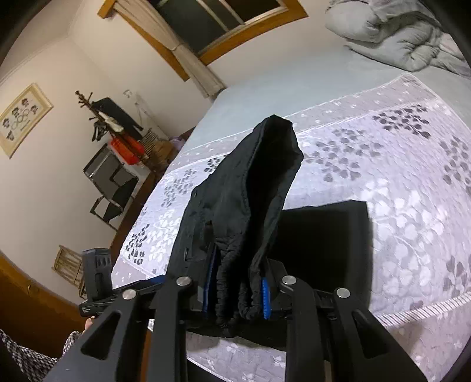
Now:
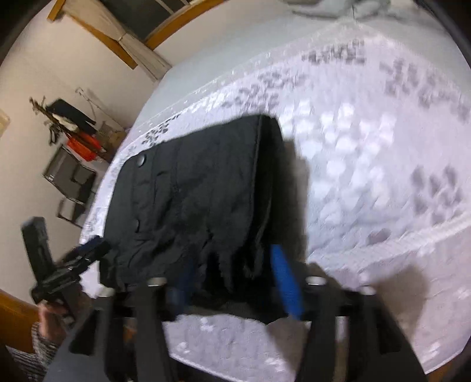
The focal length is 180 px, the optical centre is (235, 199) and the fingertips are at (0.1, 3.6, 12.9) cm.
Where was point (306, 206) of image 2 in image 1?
[375, 279]
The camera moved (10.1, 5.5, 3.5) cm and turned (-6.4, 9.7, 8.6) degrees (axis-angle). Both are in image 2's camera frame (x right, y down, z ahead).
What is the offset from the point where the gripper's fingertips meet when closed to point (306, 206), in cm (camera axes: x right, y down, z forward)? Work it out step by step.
In image 1: (375, 279)
Lens distortion: too large to triangulate
Estimated depth ≈ 18.1 cm
Right of the camera ≈ 7.5 cm
Down from the camera ≈ 0.7 cm
From the fingertips = (right, down, depth) - fingertips = (7.5, 0.7, 18.1) - (0.1, 3.6, 12.9) = (7.4, -2.9, 5.2) cm
Is that point where the fingertips would close? no
